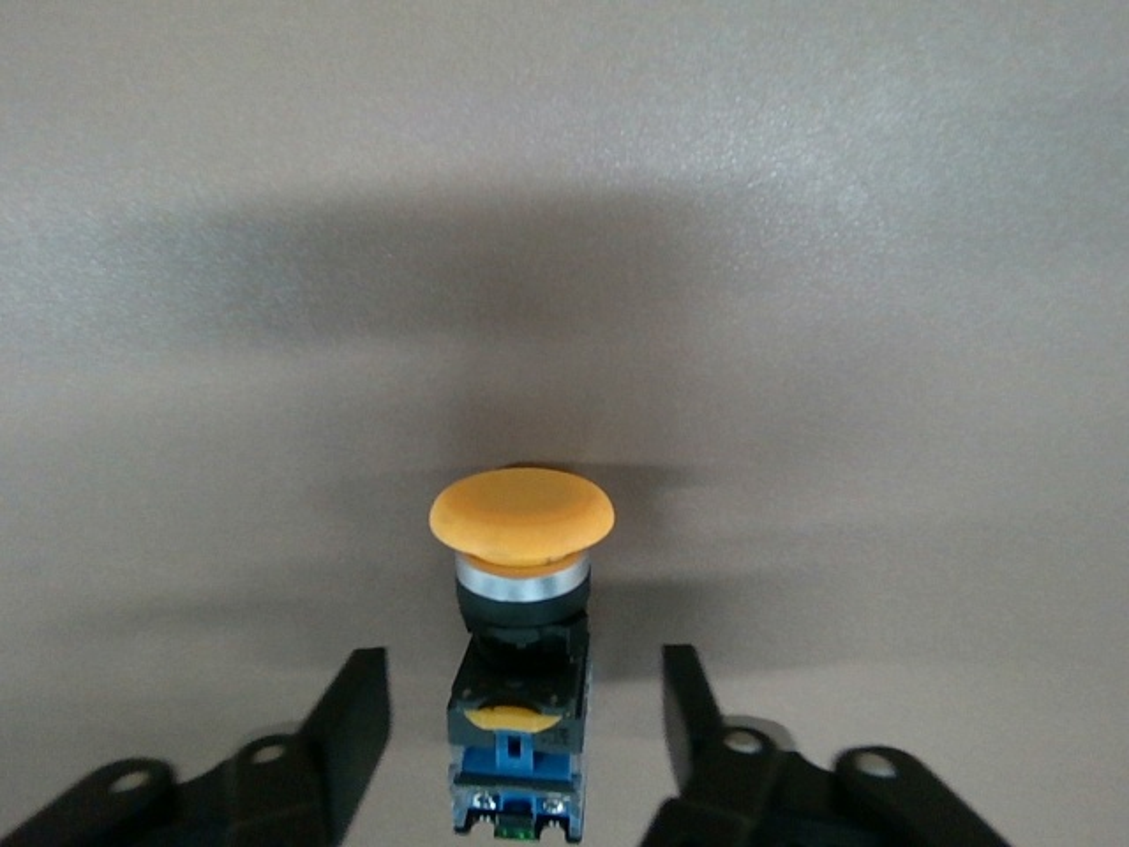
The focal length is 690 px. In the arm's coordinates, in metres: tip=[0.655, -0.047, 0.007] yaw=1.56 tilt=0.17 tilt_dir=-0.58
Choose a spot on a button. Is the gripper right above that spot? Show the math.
Button: at (521, 530)
Spot straight below the gripper: (523, 674)
Gap right in the picture ~ 0.003 m
Gap up in the picture ~ 0.044 m
Picture right, in the arm's axes = (cos(yaw), sin(yaw)) = (cos(1.56), sin(1.56)) = (0.011, 1.000)
Picture up, in the arm's axes = (-sin(yaw), cos(yaw)) = (-1.000, 0.011)
Move = gap right * picture right + gap up * picture up = 0.003 * (0.011, 1.000) + 0.044 * (-1.000, 0.011) = (-0.044, 0.003) m
Goal = tip + move = (0.655, -0.047) + (-0.044, 0.003) = (0.611, -0.044) m
Distance to move = sqrt((-0.044)**2 + 0.003**2) = 0.044 m
Lined up (within 0.02 m)? 0.044 >= 0.02, so no
